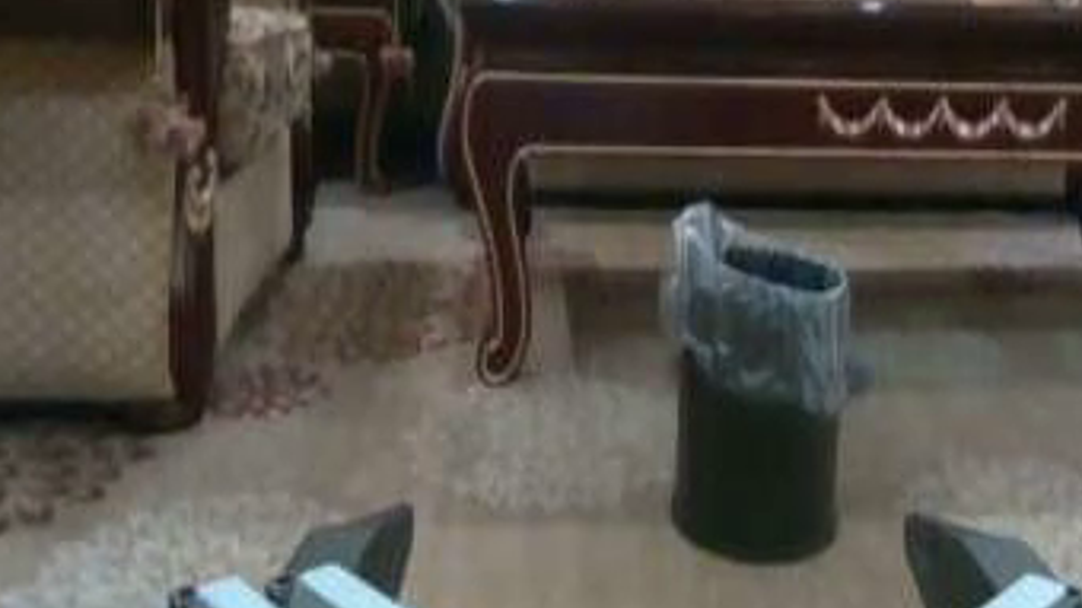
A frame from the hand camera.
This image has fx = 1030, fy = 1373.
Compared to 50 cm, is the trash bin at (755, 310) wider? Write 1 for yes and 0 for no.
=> 0
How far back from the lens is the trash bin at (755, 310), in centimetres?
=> Approximately 124.4 cm
